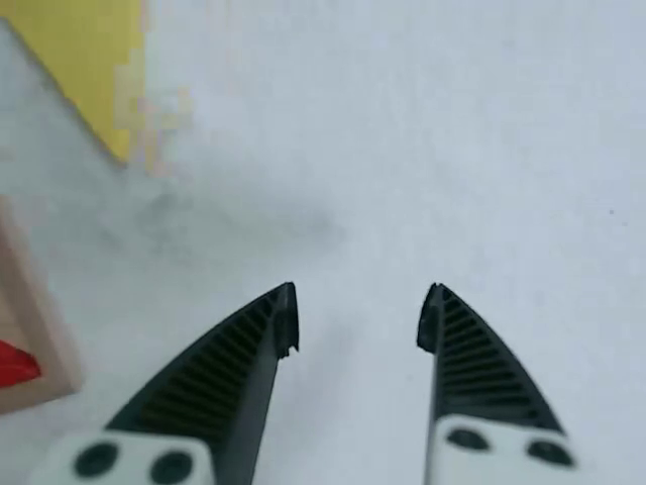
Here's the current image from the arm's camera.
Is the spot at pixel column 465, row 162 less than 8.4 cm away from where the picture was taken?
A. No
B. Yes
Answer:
A. No
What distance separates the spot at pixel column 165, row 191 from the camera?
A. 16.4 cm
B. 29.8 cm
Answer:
A. 16.4 cm
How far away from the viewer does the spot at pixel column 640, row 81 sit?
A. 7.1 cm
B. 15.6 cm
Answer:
B. 15.6 cm
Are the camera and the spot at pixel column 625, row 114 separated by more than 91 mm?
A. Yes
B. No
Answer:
A. Yes
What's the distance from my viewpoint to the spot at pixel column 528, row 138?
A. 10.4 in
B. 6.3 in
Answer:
B. 6.3 in
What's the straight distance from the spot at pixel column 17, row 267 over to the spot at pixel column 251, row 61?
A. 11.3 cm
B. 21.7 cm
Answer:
A. 11.3 cm
